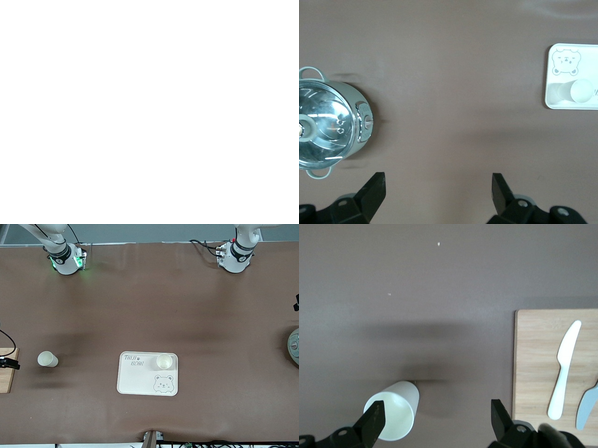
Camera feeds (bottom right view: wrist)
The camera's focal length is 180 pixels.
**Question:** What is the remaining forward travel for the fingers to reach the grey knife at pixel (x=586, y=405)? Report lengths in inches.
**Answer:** 5.3 in

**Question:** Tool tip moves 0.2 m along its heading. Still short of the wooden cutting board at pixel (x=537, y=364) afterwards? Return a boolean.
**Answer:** False

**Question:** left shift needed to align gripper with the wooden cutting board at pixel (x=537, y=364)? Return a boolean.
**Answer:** False

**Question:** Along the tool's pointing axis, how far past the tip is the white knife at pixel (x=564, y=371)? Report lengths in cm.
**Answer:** 13.9 cm

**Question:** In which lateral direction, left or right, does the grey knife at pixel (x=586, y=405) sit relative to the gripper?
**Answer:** Right

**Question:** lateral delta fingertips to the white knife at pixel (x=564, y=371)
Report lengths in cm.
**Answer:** 20.8 cm to the right

